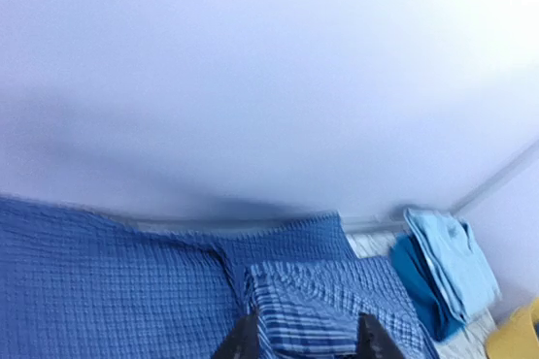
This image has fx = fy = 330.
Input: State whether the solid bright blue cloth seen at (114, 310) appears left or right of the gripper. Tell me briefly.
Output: Hmm, left.
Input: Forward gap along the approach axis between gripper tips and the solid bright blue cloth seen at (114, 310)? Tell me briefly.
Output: 0.093 m or so.
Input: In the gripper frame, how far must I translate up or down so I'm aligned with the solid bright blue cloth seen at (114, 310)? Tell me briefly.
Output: 0.131 m down relative to the gripper axis.
